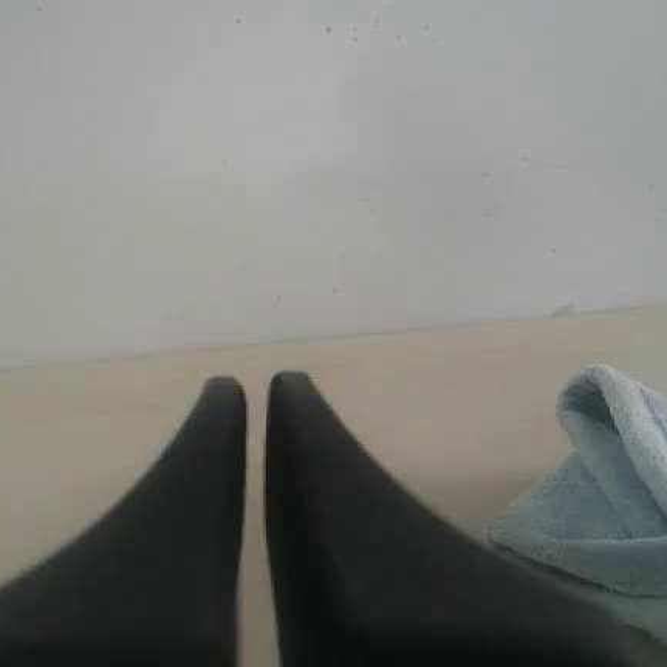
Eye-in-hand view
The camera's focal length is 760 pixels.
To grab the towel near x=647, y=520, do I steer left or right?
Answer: right
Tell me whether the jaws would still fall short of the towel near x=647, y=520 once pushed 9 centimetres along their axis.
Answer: yes
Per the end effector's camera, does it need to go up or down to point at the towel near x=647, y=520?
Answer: down
